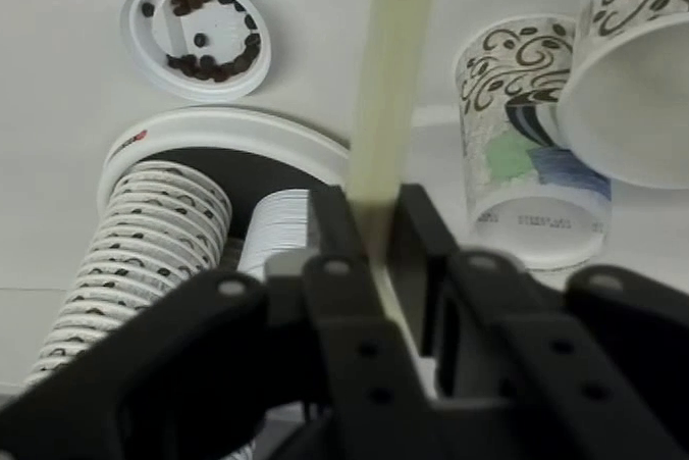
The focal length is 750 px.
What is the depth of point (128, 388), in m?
0.10
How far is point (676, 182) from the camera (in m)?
0.30
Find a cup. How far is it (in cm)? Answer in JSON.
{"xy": [537, 197], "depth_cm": 33.7}
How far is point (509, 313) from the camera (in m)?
0.11
